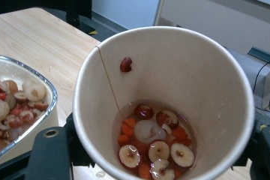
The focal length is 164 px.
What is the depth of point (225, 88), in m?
0.085
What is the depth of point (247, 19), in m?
1.080
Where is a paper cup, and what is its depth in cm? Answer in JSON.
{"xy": [221, 93], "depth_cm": 8.8}
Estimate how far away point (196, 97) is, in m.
0.116
